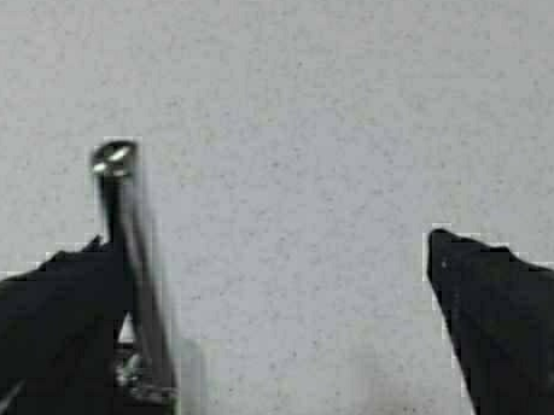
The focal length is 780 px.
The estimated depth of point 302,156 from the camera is 17.3 inches.
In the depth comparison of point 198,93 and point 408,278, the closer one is point 408,278.
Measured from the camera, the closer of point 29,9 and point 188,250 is point 188,250.
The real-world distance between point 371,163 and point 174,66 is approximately 5.5 inches.
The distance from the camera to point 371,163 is 17.0 inches.
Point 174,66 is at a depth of 18.9 inches.
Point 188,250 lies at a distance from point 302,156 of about 3.3 inches.
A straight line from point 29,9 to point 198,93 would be 5.4 inches long.
